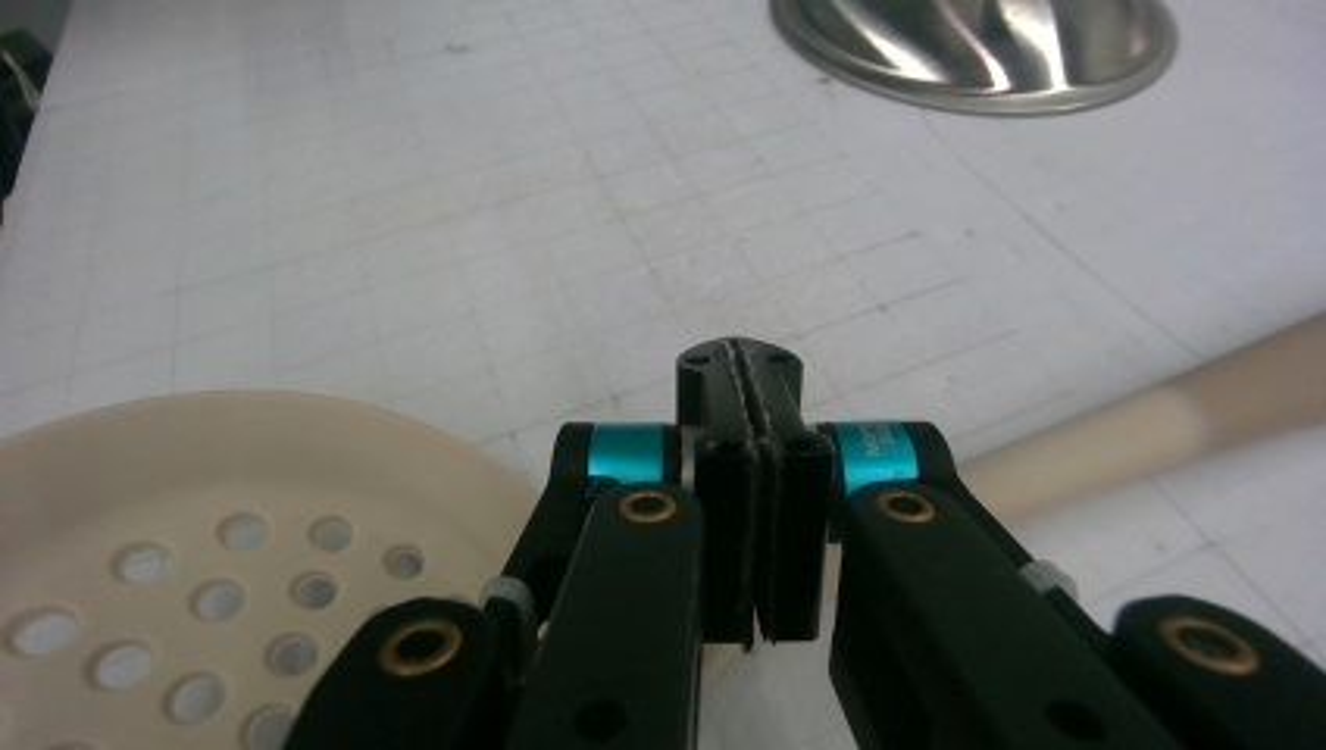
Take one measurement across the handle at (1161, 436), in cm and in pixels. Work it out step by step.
Actual size ≈ 1.8 cm
Endpoints: (1142, 390), (1175, 468)
Size in pixels = √((1175 - 1142)² + (468 - 390)²) = 85 px
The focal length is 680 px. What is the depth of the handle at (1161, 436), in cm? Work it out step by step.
Depth = focal length · actual size / size in pixels = 680 · 1.8 / 85 = 14.4 cm
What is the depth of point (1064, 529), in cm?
13.1
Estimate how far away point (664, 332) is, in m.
0.165
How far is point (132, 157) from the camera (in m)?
0.219
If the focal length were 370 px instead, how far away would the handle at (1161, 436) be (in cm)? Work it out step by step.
Depth = focal length · actual size / size in pixels = 370 · 1.8 / 85 = 7.8 cm
